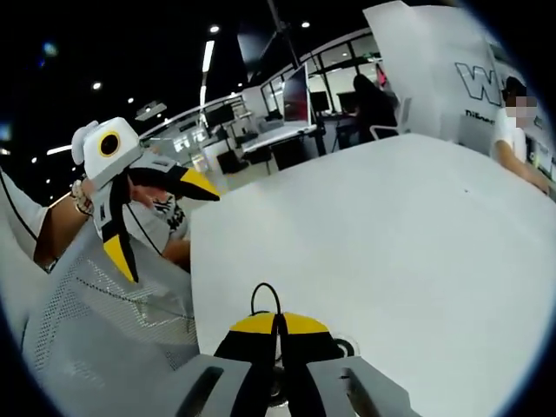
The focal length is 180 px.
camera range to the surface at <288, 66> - 347.9 centimeters
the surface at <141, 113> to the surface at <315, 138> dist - 466.6 centimeters
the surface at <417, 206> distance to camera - 27.0 centimeters
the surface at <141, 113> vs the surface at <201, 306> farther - The surface at <141, 113>
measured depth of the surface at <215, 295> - 22.9 centimeters
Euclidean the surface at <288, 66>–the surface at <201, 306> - 521.8 centimeters
